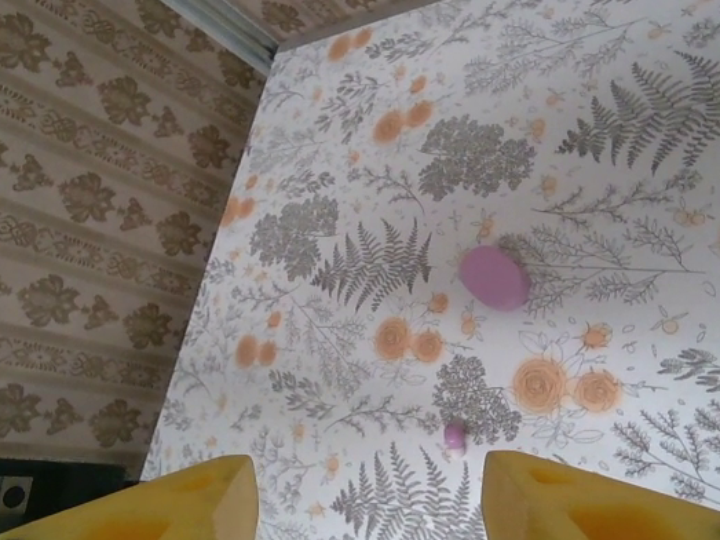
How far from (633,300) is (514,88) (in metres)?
0.231

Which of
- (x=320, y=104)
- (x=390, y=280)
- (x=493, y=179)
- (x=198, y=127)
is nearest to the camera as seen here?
(x=493, y=179)

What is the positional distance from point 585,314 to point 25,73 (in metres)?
0.678

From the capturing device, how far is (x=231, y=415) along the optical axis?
61.9cm

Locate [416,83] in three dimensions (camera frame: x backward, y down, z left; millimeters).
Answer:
(-585, -203, -62)

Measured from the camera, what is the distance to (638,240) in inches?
15.05

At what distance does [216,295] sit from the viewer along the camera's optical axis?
2.350ft

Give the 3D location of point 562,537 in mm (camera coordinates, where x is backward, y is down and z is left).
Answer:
(-62, 31, -24)

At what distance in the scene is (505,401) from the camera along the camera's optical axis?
411 mm

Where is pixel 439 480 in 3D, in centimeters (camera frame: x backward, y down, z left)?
(-42.7, 16.8, -6.4)

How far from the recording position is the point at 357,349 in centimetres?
52.5

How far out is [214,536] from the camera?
70mm

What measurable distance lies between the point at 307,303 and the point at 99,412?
1.213ft

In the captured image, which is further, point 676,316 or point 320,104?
point 320,104

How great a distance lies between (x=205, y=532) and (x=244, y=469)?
0.059 ft

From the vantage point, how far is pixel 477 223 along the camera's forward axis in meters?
0.478

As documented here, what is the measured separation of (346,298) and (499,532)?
47.3cm

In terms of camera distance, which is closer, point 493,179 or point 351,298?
point 493,179

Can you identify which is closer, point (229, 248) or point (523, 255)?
point (523, 255)

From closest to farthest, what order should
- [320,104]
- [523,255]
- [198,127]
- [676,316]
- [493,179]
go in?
[676,316] < [523,255] < [493,179] < [320,104] < [198,127]

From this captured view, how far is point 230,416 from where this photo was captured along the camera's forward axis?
620 mm

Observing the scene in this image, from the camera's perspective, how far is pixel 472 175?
497mm

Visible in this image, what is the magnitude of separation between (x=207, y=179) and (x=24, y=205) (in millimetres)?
254
